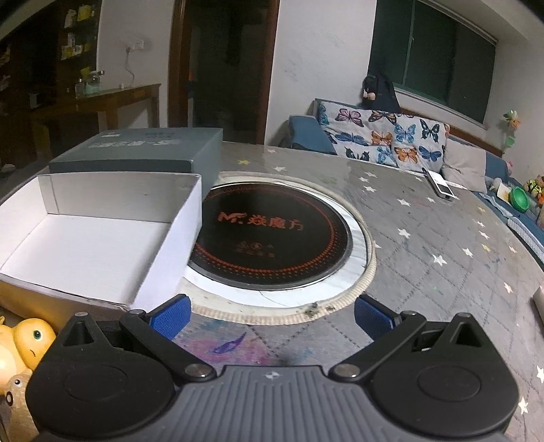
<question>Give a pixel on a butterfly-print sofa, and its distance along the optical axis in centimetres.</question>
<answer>(391, 139), 167.3 cm</answer>
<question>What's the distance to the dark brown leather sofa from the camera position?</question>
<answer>I can't spot any dark brown leather sofa.</answer>
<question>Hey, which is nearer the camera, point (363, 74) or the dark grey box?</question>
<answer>the dark grey box</answer>
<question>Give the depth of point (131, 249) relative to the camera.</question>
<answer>24.7 cm</answer>
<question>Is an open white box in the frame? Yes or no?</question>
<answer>yes</answer>
